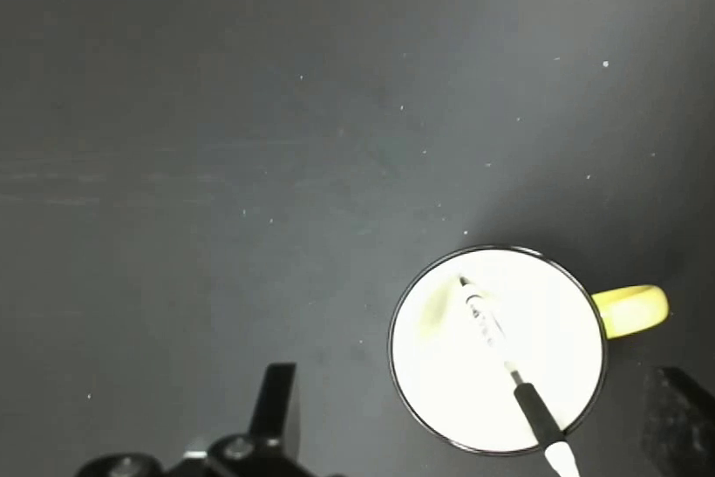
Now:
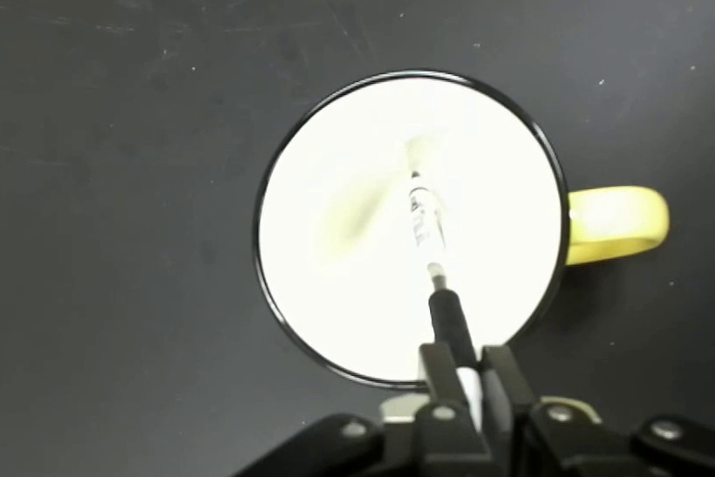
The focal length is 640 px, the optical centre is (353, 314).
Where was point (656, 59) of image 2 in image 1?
[625, 154]
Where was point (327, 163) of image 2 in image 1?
[427, 317]
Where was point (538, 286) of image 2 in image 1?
[593, 378]
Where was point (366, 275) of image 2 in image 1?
[470, 384]
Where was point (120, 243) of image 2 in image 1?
[247, 364]
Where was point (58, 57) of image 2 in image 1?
[156, 231]
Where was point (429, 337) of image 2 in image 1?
[525, 421]
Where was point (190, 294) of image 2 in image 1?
[313, 391]
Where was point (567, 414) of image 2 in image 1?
on the gripper
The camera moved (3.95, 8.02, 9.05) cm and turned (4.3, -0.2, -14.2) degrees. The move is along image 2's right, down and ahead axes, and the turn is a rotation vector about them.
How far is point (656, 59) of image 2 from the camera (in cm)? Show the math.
Match in image 1: (625, 154)
Lens distortion: small
With the camera's turn undone = (625, 154) rotated by (-4.3, 0.2, 14.2) degrees = (649, 274)
Shift in y = 274 - 59 = 215 px
Pixels from centre = 274 - 314 = -40 px
Depth = (focal length * move down - pixels from centre * move ahead) / shift = (640 * 8.02 - (-40) * 9.05) / 215 = (5132.8 - (-362)) / 215 = 5494.8 / 215 = 25.6 cm
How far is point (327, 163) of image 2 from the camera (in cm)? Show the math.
Match in image 1: (427, 317)
Lens distortion: small
With the camera's turn undone = (427, 317) rotated by (-4.3, 0.2, 14.2) degrees = (421, 383)
Shift in y = 383 - 163 = 220 px
Pixels from centre = 383 - 314 = 69 px
Depth = (focal length * move down - pixels from centre * move ahead) / shift = (640 * 8.02 - 69 * 9.05) / 220 = (5132.8 - 624.45) / 220 = 4508.35 / 220 = 20.5 cm
